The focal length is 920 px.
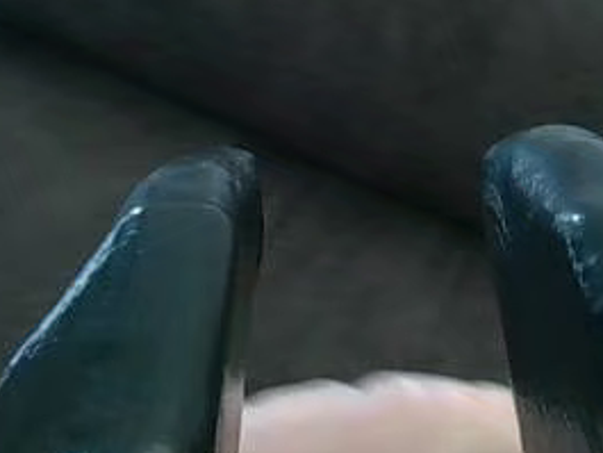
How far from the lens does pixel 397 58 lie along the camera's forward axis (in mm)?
507

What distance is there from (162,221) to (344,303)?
1.537ft

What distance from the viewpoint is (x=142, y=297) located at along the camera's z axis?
0.067 meters

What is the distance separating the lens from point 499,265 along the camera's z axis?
0.100m

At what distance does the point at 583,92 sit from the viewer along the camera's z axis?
486 mm

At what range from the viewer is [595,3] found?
483 millimetres

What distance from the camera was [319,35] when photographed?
0.518 meters

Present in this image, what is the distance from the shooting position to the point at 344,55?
51.6 cm

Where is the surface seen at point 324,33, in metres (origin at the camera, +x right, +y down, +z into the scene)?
(0.013, -0.112, 0.516)

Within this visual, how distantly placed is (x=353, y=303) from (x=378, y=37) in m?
0.154

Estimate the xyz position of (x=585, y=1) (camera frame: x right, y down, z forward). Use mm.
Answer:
(154, -122, 483)

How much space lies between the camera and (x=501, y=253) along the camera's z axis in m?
0.099

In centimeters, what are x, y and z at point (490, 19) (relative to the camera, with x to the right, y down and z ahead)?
(10.4, -11.4, 49.2)

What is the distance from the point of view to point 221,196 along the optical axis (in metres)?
0.081
